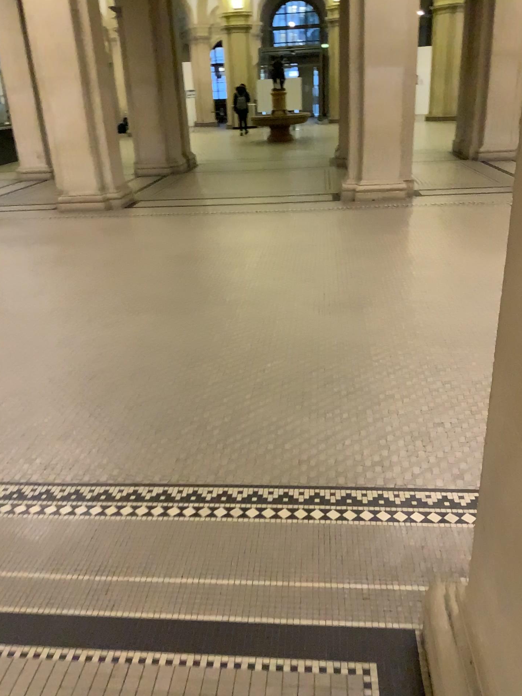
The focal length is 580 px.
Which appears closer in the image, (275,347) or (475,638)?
(475,638)

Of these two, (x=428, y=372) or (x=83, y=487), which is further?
(x=428, y=372)

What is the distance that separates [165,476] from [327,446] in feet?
2.40

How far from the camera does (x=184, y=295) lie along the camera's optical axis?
4697mm

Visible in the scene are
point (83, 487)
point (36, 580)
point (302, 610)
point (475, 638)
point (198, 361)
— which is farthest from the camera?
point (198, 361)

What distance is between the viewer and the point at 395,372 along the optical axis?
330 cm

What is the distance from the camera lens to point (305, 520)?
7.26 ft

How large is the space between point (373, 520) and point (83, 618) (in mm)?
1060

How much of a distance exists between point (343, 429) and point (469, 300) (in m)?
2.01

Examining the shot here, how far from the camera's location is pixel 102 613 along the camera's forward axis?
186 centimetres

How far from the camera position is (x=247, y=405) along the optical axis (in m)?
3.05

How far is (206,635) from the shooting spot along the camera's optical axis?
1757mm

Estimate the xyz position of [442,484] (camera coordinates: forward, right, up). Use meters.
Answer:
(2.34, 0.72, -0.55)

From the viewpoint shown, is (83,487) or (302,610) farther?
(83,487)

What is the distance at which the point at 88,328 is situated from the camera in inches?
164

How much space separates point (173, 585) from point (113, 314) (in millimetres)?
2797

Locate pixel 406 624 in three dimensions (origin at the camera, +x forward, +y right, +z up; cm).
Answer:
(177, 44, -83)

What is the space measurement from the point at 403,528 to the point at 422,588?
0.35m

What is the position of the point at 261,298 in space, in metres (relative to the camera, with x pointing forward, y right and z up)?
(4.53, 0.00, 0.39)

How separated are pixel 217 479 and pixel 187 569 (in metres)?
0.51

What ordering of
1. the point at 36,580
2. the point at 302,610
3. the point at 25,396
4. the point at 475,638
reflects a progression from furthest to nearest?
1. the point at 25,396
2. the point at 36,580
3. the point at 302,610
4. the point at 475,638

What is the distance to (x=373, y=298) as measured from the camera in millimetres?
4402

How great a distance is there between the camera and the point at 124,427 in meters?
2.91
